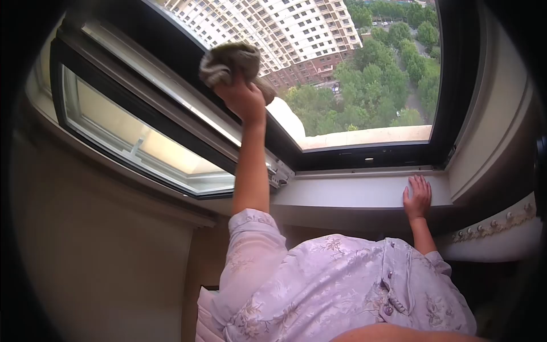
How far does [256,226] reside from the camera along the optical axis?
316mm

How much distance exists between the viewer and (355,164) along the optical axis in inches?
22.17

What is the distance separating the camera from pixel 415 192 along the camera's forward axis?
1.309 feet

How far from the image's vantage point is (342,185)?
1.885 ft

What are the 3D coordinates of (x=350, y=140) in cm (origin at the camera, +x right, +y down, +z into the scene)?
(29.6, -15.3, 66.3)

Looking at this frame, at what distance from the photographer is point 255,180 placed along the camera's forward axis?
1.208 feet

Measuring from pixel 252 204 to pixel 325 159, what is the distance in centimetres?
34.5

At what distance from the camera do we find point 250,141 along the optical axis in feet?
1.17

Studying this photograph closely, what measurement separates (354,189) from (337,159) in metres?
0.12

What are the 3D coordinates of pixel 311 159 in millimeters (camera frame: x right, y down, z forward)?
(120, -66, 613)

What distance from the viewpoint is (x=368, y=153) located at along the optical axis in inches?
20.96

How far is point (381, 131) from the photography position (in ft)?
2.00

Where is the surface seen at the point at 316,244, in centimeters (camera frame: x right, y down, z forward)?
(6.8, 11.4, 28.6)

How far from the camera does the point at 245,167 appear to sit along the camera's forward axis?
364 millimetres
